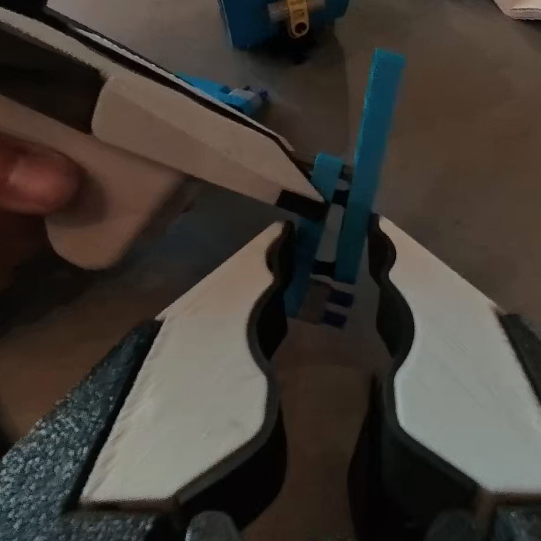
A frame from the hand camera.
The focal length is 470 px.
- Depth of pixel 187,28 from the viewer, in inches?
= 10.1
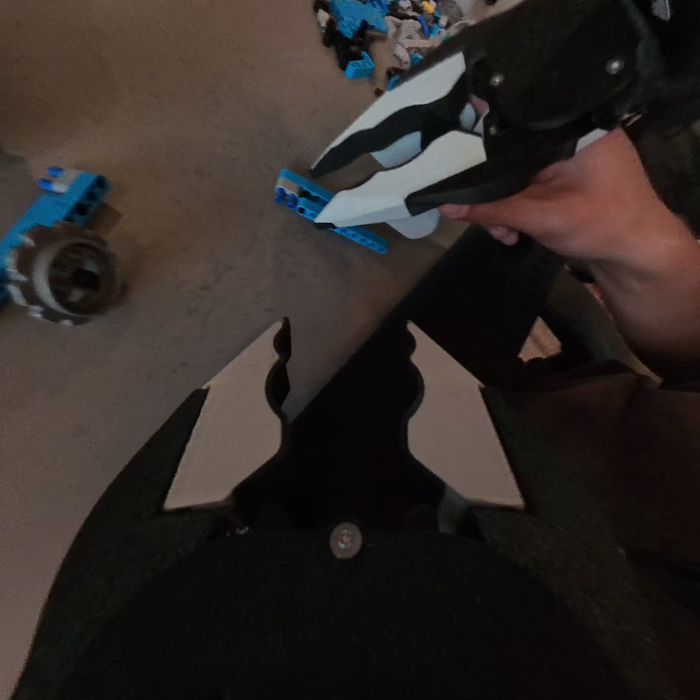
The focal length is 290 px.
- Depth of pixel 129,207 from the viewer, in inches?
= 5.9
